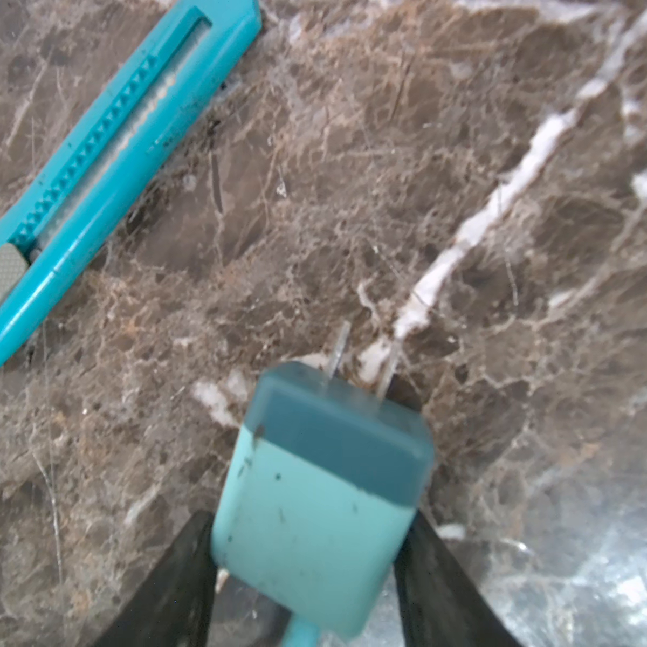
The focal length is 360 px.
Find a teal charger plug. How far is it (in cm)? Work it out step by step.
Position in the image: (331, 466)
Endpoints: (229, 466), (406, 534)
Size in pixels = sqrt((406 - 229)^2 + (534 - 466)^2) = 190 px
Real size ≈ 4.0 cm
Depth = focal length * real size / size in pixels = 360 * 4.0 / 190 = 7.6 cm
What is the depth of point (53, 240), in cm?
10.9
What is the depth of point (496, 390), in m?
0.09
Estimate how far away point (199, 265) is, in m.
0.11
